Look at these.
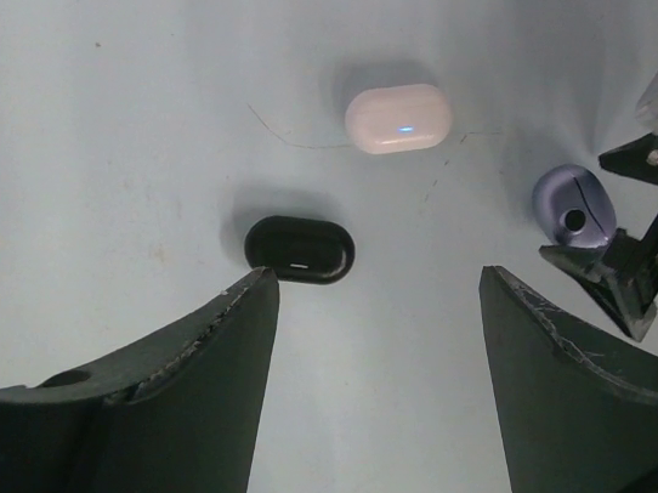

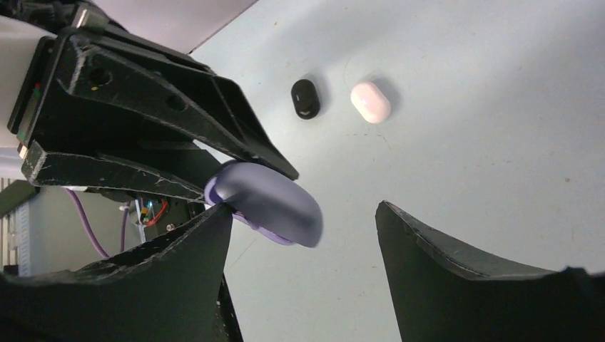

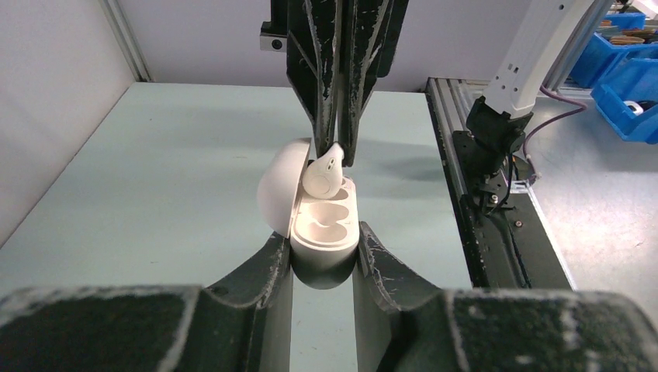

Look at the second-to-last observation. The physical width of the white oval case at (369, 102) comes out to 0.040 metres.
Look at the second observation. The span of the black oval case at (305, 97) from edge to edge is 0.038 metres.
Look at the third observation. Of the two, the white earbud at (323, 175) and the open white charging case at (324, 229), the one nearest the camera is the open white charging case.
